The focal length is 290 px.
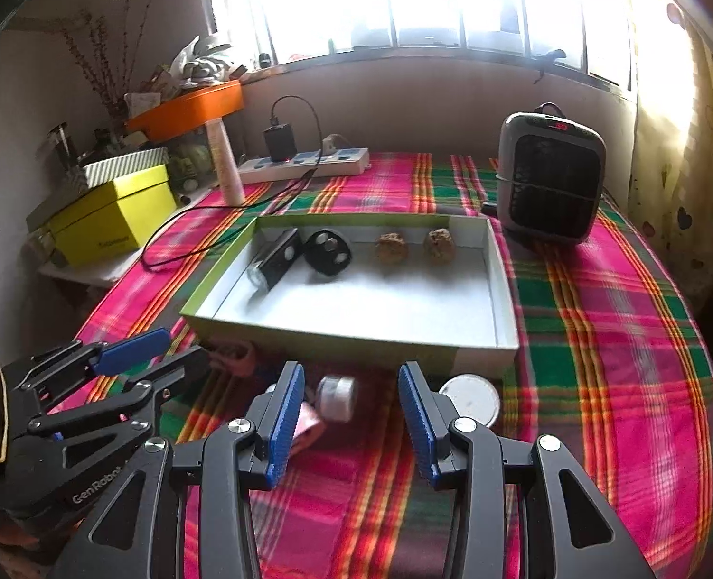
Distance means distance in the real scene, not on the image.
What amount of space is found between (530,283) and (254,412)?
0.796 ft

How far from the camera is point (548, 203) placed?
0.235 metres

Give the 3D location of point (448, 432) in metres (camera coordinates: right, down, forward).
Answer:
(0.027, 0.041, 0.074)

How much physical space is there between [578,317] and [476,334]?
3.95 inches

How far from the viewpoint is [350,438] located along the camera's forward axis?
6.17 inches

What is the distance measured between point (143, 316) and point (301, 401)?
263 mm

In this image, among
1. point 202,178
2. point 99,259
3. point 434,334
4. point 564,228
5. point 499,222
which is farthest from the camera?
point 202,178

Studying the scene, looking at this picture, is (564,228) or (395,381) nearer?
(395,381)

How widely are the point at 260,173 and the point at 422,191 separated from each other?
290 millimetres

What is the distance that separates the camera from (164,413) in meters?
0.174

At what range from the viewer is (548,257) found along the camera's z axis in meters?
0.251

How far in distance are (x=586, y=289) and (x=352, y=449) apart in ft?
0.808

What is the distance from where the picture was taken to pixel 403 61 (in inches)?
17.62

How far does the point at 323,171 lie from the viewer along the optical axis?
45.0cm

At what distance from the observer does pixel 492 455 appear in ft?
0.203

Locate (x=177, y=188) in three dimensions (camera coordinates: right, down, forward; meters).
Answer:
(-0.395, -0.226, 0.532)

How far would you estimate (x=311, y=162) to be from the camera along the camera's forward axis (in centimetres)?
45.1

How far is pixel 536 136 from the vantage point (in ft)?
0.674

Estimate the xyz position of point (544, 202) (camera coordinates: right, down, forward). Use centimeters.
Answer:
(18.7, -8.7, 23.7)

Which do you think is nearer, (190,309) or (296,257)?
(190,309)

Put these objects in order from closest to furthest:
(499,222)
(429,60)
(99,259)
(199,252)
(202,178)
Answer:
(499,222), (199,252), (99,259), (429,60), (202,178)

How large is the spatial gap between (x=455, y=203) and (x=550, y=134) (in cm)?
16.1
